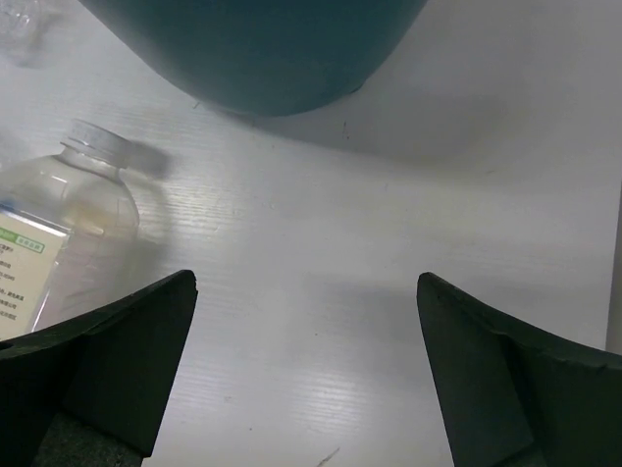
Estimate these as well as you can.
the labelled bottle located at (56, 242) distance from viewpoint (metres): 0.216
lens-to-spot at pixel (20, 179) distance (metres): 0.224
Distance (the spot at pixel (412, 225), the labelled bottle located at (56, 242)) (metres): 0.238
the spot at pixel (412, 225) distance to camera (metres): 0.302
